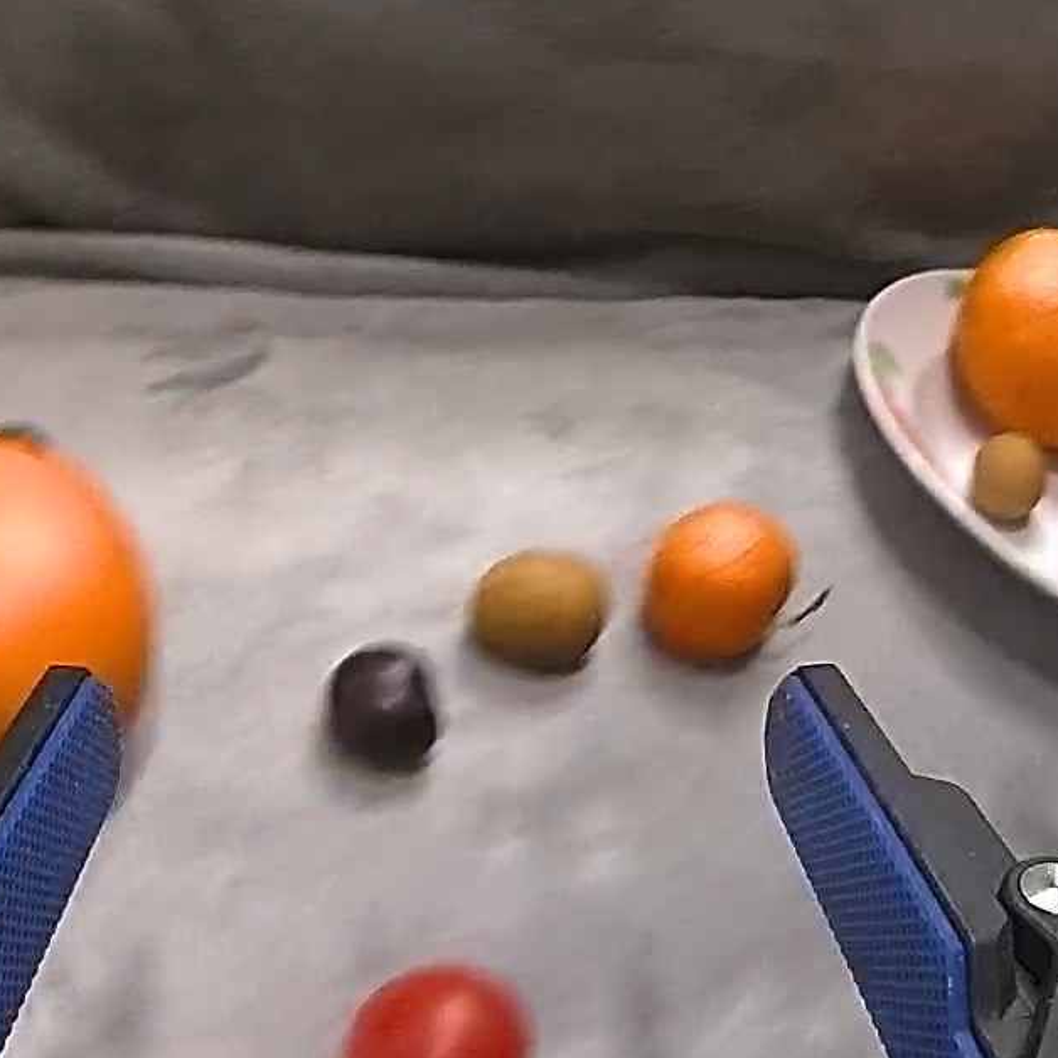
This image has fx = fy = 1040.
### Up or down: where is the tan round fruit @ (533, 603) in the image relative to the red tomato @ (440, 1043)?
up

### Is the tan round fruit @ (533, 603) too broad to fit between fingers with a 5.9 cm opening?
No.

### would the red tomato @ (440, 1043) travel farther from the camera or closer to it on its way to the tan round fruit @ (533, 603)?
farther

